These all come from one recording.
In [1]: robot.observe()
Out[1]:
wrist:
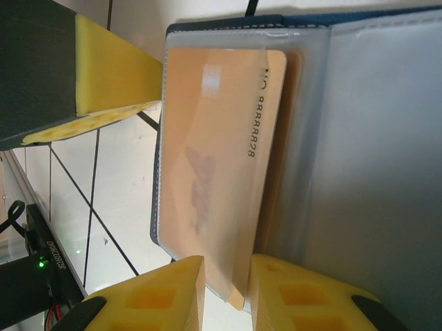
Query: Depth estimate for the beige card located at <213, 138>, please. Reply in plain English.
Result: Roughly 9.2 centimetres.
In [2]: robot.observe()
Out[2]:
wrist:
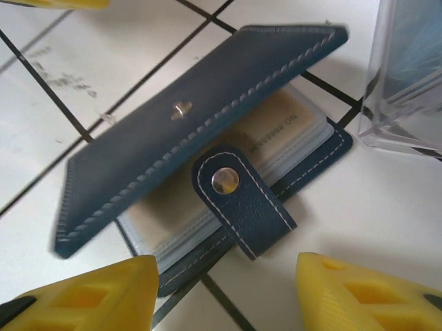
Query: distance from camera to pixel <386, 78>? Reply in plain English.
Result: It's 11.5 centimetres away.
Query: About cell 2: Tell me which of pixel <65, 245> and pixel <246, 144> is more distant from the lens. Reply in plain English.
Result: Pixel <246, 144> is further away.
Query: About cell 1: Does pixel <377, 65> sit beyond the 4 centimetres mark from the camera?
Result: yep
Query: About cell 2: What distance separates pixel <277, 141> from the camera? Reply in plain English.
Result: I'd estimate 11.0 centimetres.
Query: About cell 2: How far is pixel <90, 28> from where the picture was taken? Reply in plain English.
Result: 18.4 centimetres.
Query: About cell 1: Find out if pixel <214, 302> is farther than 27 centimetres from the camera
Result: nope
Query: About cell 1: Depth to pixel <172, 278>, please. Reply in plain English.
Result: Approximately 7.3 centimetres.
